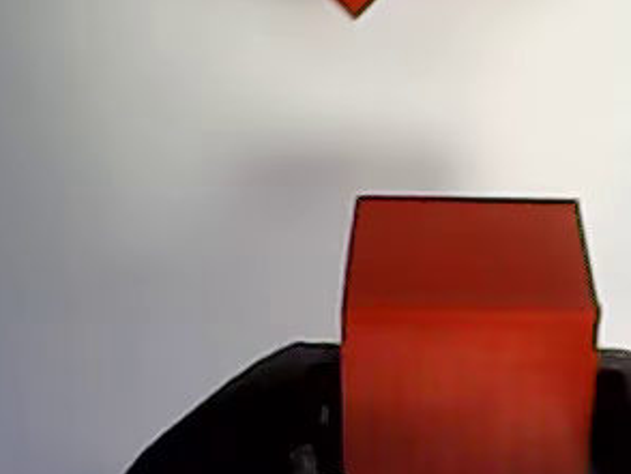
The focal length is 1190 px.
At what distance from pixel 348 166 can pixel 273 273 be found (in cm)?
1.7

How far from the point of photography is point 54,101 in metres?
0.139

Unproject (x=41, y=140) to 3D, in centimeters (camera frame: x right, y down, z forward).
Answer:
(-3.4, -1.1, 14.2)

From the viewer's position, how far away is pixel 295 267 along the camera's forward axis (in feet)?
0.461

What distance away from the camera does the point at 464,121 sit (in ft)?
0.424

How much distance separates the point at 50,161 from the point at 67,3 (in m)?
0.020

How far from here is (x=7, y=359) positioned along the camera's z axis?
15.6 centimetres

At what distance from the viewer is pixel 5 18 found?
5.36 inches

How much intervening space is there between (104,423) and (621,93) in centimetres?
8.1

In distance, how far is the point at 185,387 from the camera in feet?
0.496

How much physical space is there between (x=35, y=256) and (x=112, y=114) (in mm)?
23

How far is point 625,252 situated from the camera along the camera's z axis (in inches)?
5.17

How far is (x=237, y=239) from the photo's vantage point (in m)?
0.141

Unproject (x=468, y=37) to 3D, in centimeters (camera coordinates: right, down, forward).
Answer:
(1.6, -2.1, 12.5)

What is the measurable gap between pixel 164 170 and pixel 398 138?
1.13 inches

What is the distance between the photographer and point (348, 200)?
136 mm

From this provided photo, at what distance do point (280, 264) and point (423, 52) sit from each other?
0.104 ft

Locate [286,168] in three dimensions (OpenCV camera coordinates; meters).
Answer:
(-0.003, -0.008, 0.136)
